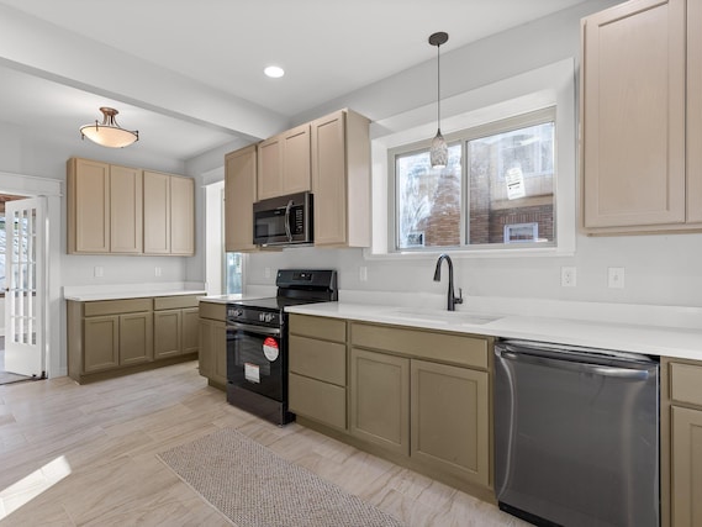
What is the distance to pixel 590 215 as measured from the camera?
6.01ft

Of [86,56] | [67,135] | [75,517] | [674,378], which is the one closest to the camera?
[674,378]

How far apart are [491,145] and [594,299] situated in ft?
3.98

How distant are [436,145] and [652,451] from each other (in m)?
1.77

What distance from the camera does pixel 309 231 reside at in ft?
9.88

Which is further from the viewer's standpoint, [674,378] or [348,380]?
[348,380]

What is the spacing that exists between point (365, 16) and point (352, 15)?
85 mm

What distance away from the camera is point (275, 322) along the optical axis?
280 centimetres

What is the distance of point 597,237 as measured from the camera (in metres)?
2.09

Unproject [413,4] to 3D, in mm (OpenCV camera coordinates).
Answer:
(365, -1511, 2182)

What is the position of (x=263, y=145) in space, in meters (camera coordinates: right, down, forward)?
(-0.81, -1.09, 3.42)

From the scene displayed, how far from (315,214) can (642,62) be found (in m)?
2.12

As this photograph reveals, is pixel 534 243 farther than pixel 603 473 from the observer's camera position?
Yes

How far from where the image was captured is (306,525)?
180cm

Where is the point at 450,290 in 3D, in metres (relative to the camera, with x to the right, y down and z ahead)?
(0.67, 0.18, 2.51)

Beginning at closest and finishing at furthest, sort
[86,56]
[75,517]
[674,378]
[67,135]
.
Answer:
1. [674,378]
2. [75,517]
3. [86,56]
4. [67,135]

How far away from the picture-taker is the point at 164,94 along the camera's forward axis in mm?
2791

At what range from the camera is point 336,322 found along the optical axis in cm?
250

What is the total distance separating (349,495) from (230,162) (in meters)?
3.13

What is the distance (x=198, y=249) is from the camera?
16.3 ft

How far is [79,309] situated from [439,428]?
12.2 feet

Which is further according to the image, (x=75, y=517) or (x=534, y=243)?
(x=534, y=243)

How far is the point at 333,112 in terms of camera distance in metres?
3.07
